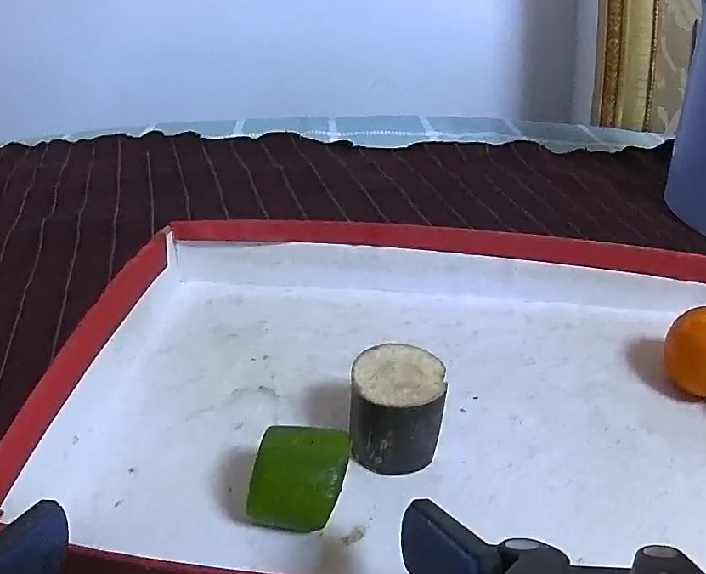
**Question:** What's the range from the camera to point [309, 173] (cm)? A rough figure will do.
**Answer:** The range from the camera to point [309, 173] is 46 centimeters.

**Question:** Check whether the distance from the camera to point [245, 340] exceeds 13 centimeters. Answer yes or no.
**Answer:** yes

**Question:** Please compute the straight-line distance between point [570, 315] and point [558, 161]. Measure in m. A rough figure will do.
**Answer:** From point [570, 315] to point [558, 161] it is 0.25 meters.

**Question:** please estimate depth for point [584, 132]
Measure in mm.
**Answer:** The camera is separated from point [584, 132] by 633 millimeters.

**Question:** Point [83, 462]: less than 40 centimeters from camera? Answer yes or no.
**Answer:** yes

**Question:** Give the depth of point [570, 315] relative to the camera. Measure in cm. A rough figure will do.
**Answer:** Point [570, 315] appears at a camera distance of 31 centimeters.

